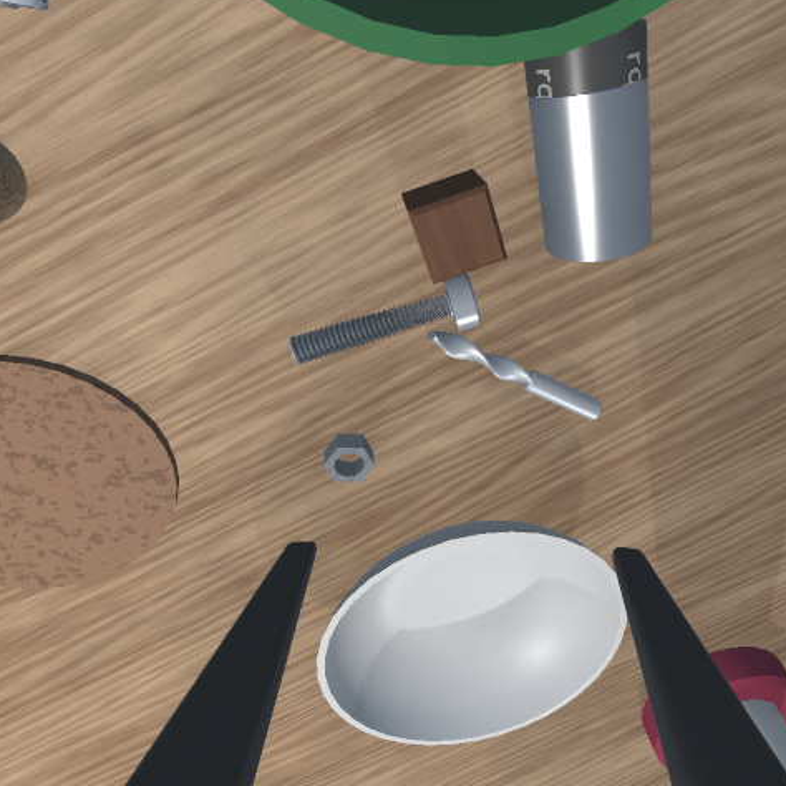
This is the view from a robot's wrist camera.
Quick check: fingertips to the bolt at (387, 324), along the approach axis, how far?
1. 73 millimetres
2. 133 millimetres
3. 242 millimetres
1
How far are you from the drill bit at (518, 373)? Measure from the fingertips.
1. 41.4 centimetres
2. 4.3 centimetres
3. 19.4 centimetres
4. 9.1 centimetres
4
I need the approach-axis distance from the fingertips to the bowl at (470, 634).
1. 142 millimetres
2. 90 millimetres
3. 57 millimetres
2
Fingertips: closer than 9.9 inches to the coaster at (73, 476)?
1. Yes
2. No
1
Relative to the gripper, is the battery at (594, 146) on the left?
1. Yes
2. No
2
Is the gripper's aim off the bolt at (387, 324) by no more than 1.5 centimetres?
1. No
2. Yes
1
